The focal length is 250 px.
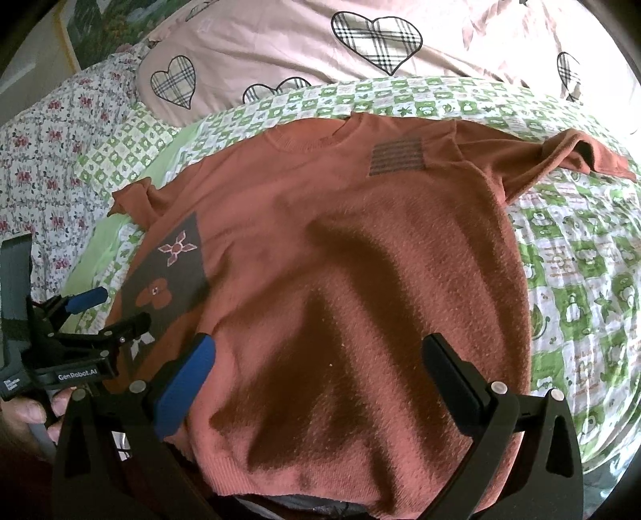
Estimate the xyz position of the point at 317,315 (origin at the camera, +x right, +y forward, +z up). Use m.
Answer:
(0.000, 0.180, -0.038)

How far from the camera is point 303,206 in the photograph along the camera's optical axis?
271mm

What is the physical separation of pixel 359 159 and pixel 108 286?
44.4cm

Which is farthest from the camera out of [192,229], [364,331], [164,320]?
[192,229]

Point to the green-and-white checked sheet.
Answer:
[573, 288]

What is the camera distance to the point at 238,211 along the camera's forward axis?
30.0cm

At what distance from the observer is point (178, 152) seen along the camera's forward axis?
1.728 ft

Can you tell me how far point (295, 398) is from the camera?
14.9cm

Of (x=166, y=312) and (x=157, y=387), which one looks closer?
(x=157, y=387)

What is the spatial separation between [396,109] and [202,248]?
37.5 centimetres

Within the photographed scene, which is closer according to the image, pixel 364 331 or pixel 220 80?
pixel 364 331

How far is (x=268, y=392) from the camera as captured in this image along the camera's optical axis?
0.156 metres

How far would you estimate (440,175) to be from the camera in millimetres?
223

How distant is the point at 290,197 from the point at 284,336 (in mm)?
173

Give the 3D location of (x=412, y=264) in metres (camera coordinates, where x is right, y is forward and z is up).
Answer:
(0.070, 0.173, 0.000)

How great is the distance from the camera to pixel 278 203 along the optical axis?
0.289 meters

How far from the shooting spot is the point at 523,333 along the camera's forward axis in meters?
0.113

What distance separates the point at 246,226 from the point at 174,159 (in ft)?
1.453
